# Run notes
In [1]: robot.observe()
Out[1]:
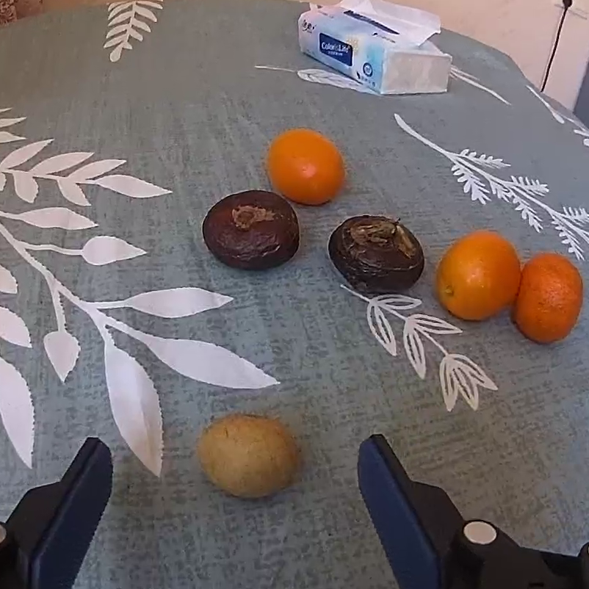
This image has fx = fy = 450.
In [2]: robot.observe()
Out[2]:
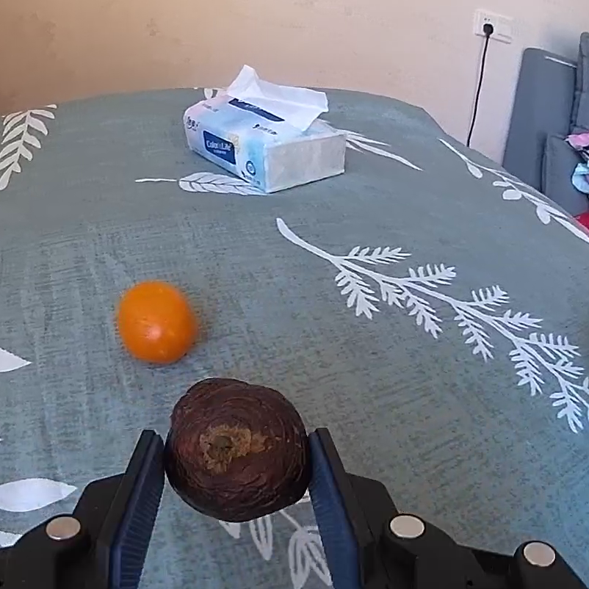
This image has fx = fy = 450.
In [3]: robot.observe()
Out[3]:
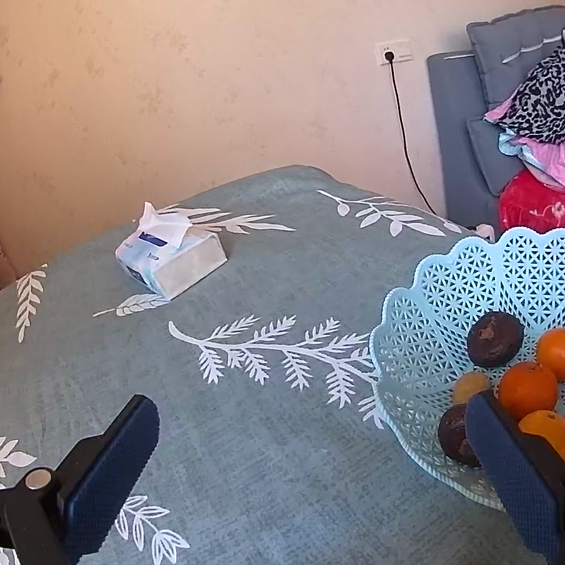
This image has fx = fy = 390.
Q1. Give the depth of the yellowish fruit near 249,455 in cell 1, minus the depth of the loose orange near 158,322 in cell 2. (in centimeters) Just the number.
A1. -9

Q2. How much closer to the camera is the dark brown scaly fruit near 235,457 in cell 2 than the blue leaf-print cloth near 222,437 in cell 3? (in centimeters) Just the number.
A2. 14

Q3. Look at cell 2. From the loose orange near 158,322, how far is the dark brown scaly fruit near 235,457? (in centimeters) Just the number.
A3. 11

